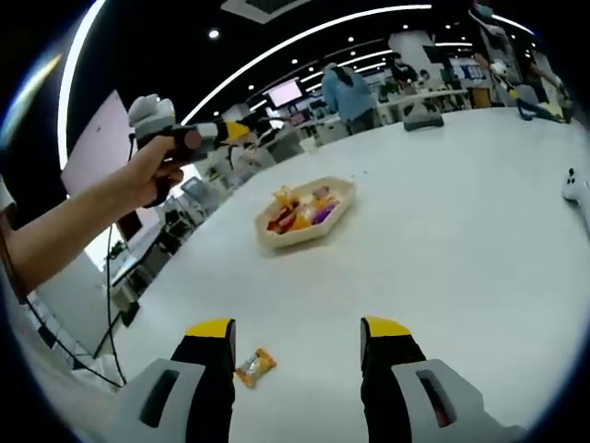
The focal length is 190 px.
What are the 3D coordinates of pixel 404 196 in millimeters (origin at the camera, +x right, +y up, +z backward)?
(176, 54, -288)

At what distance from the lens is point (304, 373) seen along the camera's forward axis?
141 millimetres

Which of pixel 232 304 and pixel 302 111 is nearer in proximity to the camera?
pixel 232 304

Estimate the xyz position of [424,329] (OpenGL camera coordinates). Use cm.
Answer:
(10.5, -8.4, -12.3)

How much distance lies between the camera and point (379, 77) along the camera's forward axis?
377.0 centimetres

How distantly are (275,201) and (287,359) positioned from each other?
343 millimetres

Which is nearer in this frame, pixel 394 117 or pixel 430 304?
pixel 430 304

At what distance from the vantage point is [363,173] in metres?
0.435

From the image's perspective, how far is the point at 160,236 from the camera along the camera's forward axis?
26.55 inches

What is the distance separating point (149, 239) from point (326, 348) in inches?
32.02

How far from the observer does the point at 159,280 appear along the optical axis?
20.52 inches

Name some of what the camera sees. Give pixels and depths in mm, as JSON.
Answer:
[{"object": "orange wrapped snack", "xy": [254, 366], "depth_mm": 155}, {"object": "white table", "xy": [461, 230], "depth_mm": 175}]

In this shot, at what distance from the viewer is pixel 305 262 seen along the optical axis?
27.4 cm

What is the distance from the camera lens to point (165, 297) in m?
0.396

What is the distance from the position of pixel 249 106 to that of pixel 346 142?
5.208 metres

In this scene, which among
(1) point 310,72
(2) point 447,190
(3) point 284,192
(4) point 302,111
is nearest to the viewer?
(2) point 447,190

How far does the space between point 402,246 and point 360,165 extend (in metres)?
0.339

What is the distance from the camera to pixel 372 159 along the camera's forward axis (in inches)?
19.31
